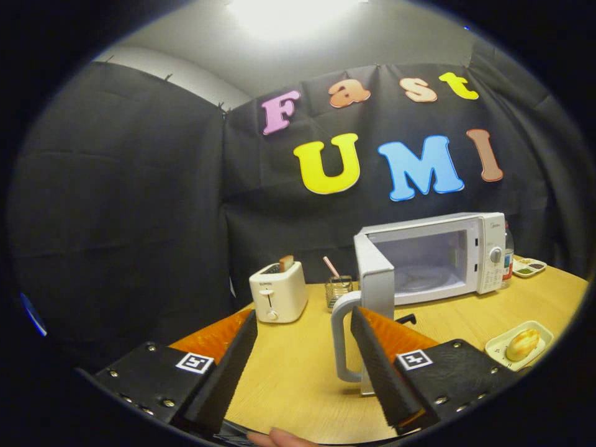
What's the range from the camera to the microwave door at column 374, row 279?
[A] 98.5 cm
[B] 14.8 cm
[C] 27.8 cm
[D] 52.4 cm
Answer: B
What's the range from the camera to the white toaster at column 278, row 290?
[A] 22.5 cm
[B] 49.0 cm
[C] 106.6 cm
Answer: B
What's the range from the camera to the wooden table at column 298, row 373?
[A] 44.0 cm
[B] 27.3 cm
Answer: B
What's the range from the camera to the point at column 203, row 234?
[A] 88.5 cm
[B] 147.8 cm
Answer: A
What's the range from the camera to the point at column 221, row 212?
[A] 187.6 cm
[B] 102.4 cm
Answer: B
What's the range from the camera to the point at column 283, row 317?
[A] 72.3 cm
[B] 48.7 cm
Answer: B
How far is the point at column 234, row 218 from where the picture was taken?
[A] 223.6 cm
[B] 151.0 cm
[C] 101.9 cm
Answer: C
